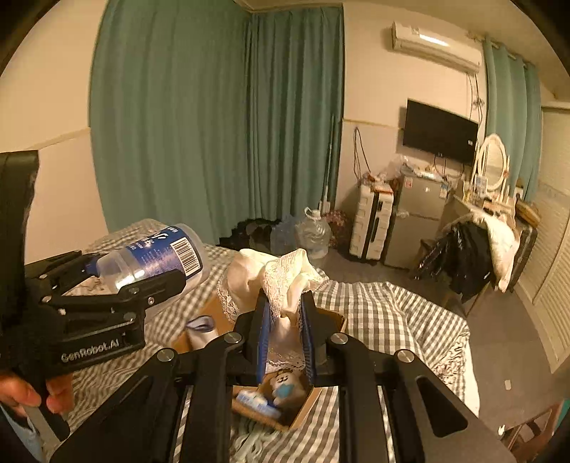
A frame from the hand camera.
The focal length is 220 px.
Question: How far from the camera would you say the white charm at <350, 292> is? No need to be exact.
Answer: I can't see the white charm here.

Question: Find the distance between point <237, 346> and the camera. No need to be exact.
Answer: About 0.07 meters.

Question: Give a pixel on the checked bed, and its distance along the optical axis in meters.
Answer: <385, 313>, 0.35 meters

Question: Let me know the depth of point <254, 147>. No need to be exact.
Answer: Roughly 2.07 meters.

